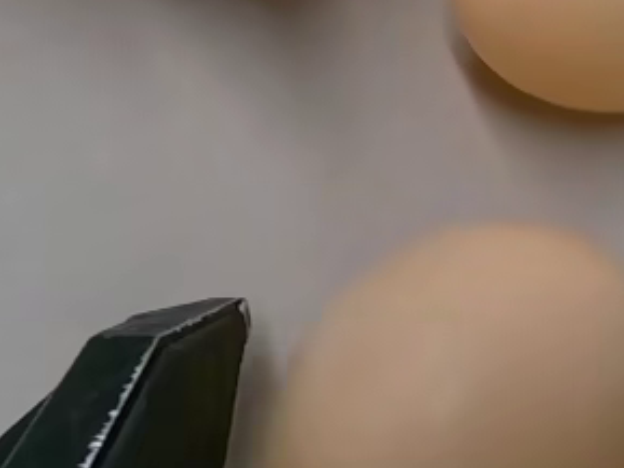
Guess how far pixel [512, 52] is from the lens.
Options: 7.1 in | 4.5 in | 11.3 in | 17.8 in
4.5 in
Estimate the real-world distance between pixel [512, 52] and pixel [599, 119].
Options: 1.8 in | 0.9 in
0.9 in
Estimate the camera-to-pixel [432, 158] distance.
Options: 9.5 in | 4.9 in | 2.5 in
4.9 in
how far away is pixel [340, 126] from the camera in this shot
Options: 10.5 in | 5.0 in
5.0 in
